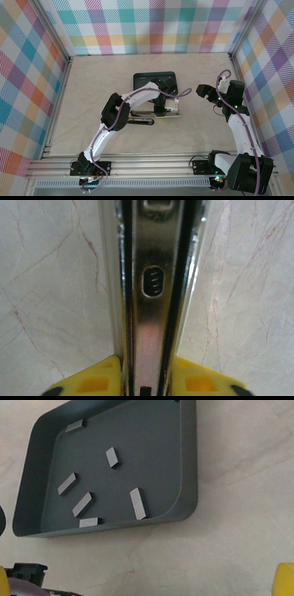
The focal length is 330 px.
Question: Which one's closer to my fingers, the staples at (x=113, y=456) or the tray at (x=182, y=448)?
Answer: the tray

